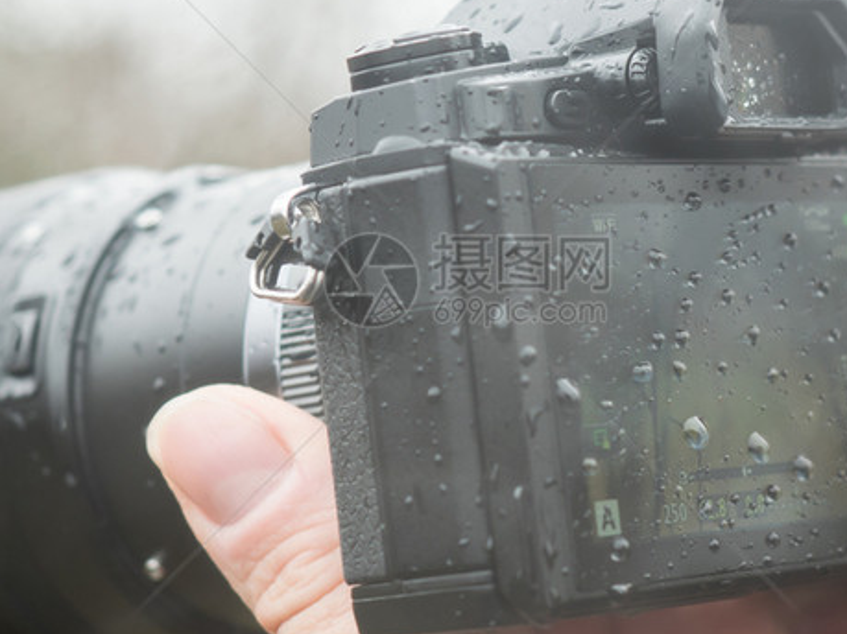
[request] What gripper opening do I need for the camera strap lug at (285, 249), in cm? Roughly is fine.
[reply] It measures about 1 centimeter.
[request] Calculate the distance from the black camera body at (643, 286) to the camera strap lug at (285, 249). I need it in cm. Roughly is fine.
[reply] That's roughly 5 centimeters.
